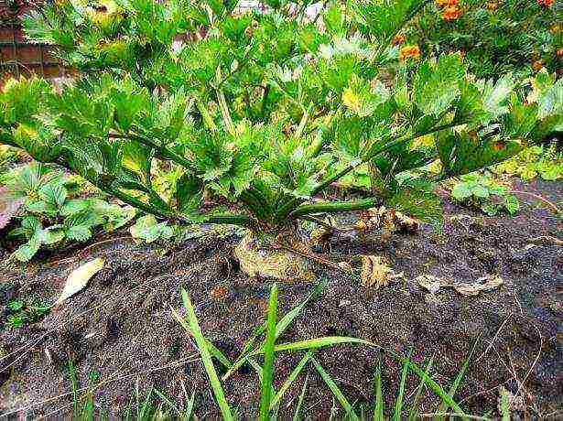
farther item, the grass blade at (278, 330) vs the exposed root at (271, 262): the exposed root
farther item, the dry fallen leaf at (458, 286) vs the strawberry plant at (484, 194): the strawberry plant
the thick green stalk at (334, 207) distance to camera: 90.0 centimetres
